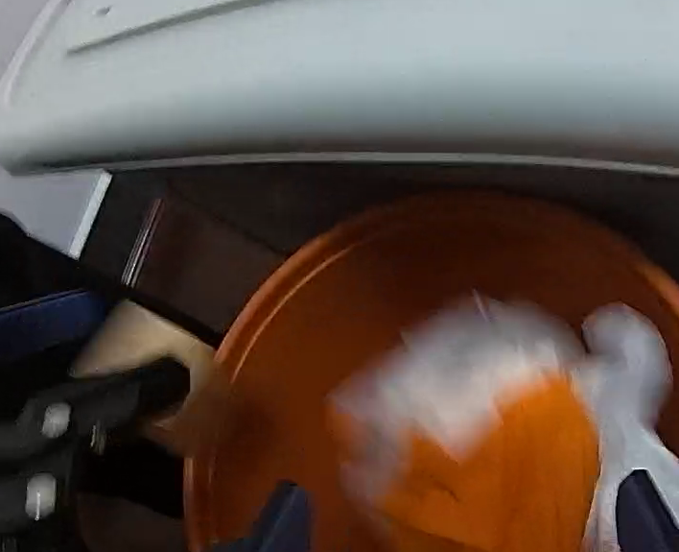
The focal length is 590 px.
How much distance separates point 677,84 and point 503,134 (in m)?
0.05

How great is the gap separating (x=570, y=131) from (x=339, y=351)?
0.17 meters

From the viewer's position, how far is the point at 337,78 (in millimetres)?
176

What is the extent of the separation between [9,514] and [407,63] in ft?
0.50

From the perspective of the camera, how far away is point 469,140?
14.8 cm

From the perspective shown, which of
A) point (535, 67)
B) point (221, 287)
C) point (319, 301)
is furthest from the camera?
point (221, 287)

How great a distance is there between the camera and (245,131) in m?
0.19

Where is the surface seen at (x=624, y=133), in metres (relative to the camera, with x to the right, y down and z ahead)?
(0.066, -0.035, 0.125)

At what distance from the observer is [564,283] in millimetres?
211

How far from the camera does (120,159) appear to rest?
233 millimetres

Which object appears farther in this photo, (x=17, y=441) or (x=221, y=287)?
(x=221, y=287)

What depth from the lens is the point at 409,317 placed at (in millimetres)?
265

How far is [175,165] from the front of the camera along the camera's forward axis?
0.22 metres

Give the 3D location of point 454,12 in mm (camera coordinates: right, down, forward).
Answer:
(31, -81, 166)

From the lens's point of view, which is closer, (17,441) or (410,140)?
(17,441)

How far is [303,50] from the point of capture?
19.1 cm

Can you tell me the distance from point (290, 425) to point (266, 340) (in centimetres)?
4.6
